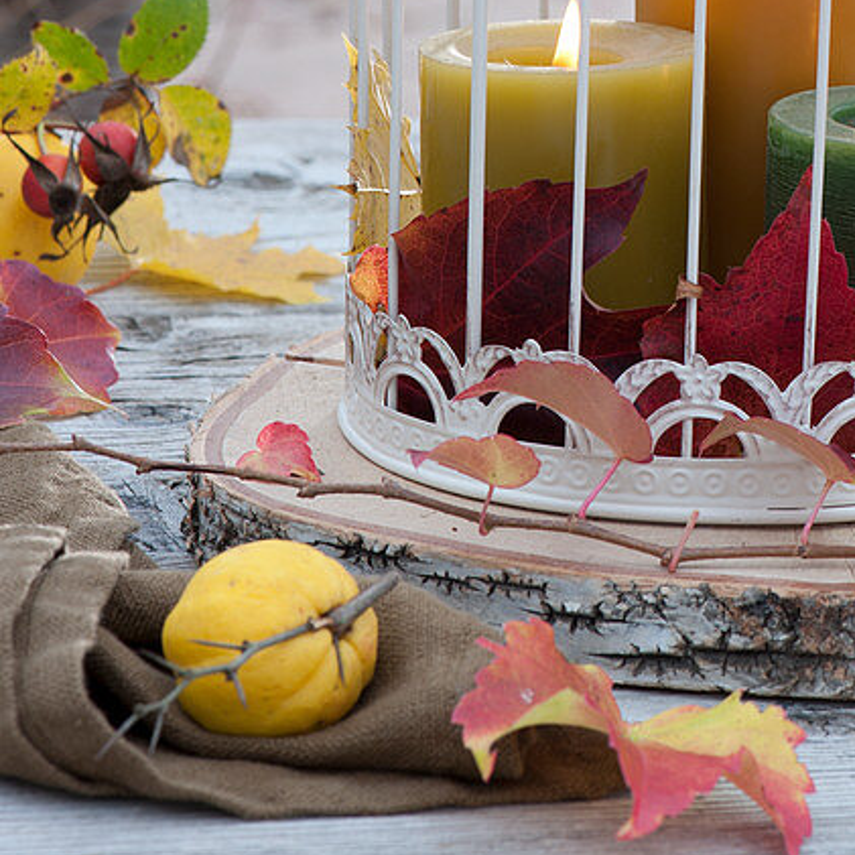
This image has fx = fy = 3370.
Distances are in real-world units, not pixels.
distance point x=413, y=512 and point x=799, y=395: Approx. 4.2 in.
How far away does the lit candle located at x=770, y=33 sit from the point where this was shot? Approx. 35.9 in.
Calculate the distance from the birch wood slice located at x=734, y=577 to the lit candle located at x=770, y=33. Approx. 6.0 in.
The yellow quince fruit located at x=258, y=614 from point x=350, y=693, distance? Approx. 1.2 in.
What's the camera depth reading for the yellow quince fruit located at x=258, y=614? Approx. 31.5 in.
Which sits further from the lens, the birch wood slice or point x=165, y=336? Point x=165, y=336.
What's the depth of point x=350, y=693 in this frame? Approx. 31.8 in.
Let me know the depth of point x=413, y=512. Approx. 34.4 in.
